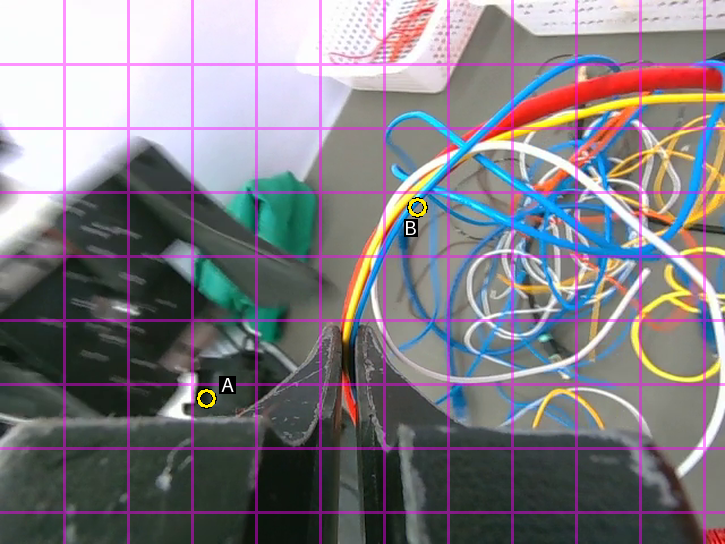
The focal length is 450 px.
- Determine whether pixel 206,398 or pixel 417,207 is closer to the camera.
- Pixel 206,398 is closer to the camera.
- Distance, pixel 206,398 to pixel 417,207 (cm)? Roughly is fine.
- ~34 cm
